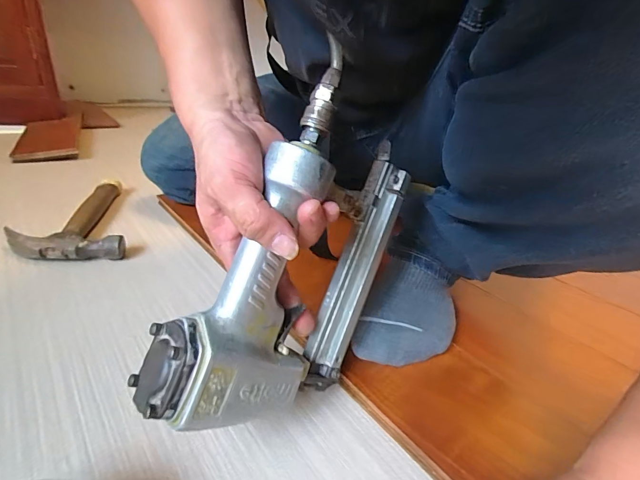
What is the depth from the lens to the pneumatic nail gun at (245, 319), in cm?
29.3
